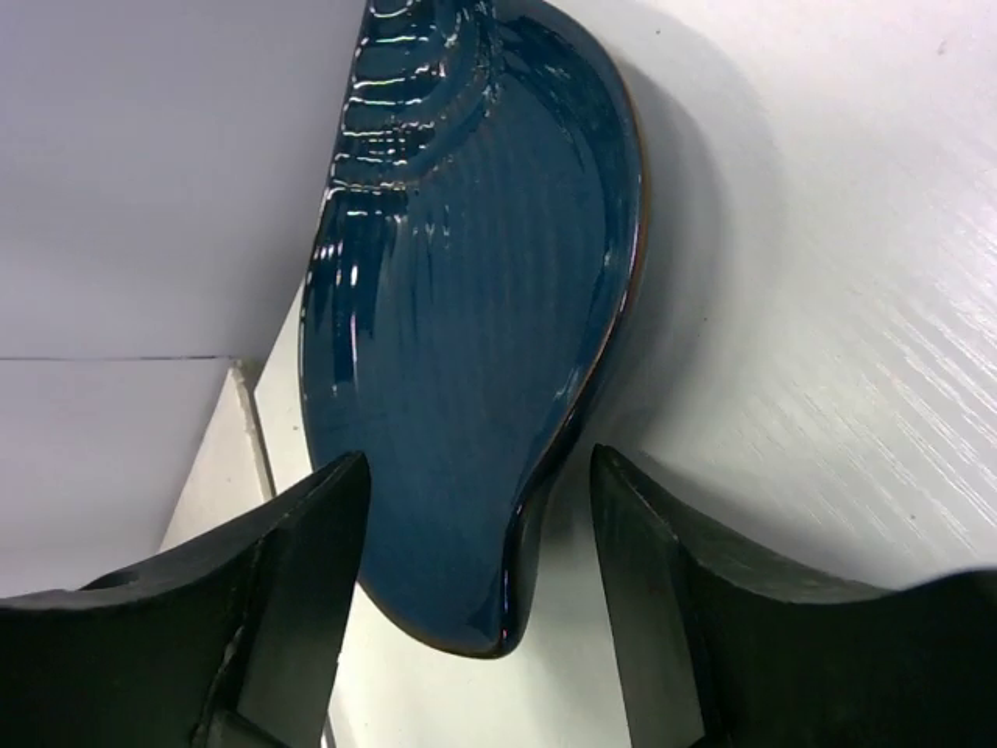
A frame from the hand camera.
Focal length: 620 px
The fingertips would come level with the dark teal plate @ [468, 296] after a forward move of 1.8 inches.
